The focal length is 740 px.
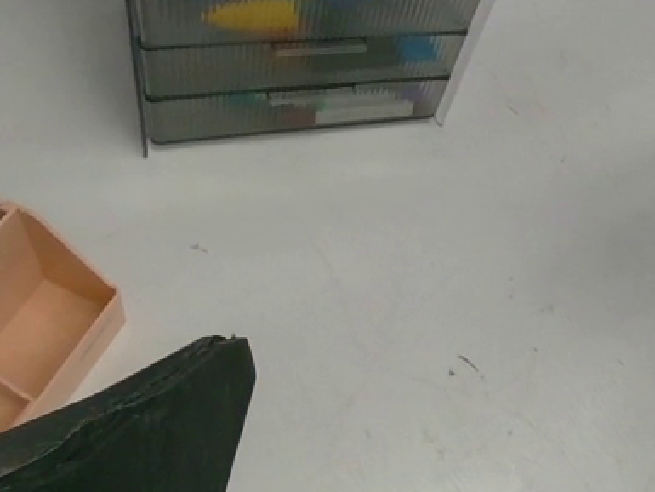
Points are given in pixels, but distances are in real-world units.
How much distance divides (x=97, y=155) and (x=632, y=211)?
45.0 centimetres

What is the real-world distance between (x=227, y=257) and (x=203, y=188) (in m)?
0.064

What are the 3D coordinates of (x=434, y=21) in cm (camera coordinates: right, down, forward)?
(8.0, -16.7, 54.8)

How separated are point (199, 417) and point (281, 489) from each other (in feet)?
1.236

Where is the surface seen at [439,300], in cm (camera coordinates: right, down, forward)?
(8.8, 4.2, 56.8)

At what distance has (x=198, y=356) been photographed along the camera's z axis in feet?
0.433

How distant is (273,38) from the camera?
1.735 feet

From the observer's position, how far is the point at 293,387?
0.520m

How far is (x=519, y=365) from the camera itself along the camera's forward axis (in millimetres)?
548

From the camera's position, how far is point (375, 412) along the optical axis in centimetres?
51.6

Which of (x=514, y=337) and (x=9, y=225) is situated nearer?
(x=9, y=225)

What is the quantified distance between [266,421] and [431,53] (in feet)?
0.993

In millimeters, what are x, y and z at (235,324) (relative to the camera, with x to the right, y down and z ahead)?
(-62, 55, 538)

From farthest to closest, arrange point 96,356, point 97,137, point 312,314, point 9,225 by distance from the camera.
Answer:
point 97,137 → point 312,314 → point 96,356 → point 9,225

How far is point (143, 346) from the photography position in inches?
20.54

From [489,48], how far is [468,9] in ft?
0.617

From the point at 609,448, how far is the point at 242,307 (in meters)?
0.289

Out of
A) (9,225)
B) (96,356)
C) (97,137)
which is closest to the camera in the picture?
(9,225)

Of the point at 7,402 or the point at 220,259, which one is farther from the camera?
the point at 220,259

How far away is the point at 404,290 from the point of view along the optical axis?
569mm

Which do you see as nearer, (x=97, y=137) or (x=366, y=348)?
(x=366, y=348)

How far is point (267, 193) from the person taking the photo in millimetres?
598

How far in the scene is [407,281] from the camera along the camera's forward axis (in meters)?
0.574
